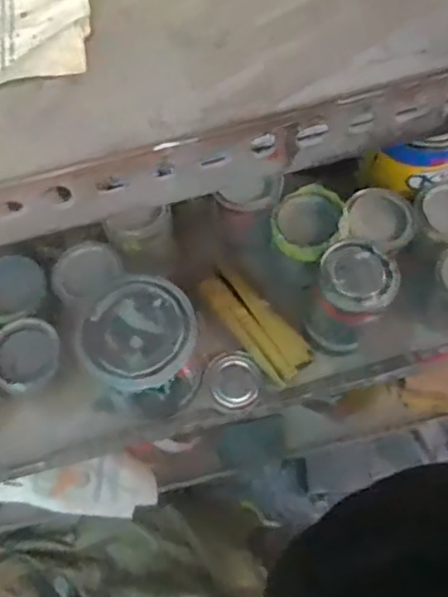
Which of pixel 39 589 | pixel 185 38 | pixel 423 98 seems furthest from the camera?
pixel 39 589

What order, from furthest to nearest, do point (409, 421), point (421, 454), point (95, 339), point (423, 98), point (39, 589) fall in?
point (421, 454)
point (39, 589)
point (409, 421)
point (95, 339)
point (423, 98)

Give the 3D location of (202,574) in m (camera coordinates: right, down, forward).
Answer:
(-0.041, 0.516, 1.181)

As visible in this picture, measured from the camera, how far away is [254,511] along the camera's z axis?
137.0 cm

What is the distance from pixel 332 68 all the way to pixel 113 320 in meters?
0.34

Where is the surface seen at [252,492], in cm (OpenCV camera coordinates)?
(6.3, 43.1, 140.0)

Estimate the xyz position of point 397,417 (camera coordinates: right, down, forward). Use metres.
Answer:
(0.272, 0.187, 0.994)

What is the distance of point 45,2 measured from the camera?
10.91 inches

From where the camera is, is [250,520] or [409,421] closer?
[409,421]

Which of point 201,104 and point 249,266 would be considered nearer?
point 201,104

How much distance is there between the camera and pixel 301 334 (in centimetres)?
65.3

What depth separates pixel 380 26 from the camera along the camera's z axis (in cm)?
25.9

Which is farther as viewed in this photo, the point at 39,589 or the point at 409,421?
the point at 39,589

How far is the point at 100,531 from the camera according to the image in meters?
1.17

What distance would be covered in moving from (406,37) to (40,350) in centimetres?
45.9

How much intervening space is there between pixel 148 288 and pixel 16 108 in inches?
12.03

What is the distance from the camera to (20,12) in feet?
0.90

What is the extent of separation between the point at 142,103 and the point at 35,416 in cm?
45.2

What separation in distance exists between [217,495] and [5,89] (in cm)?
119.4

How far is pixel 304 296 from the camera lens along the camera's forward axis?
63.6 centimetres

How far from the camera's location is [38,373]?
1.924ft

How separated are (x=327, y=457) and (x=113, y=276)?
36.27 inches

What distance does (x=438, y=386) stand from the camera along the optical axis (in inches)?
40.24
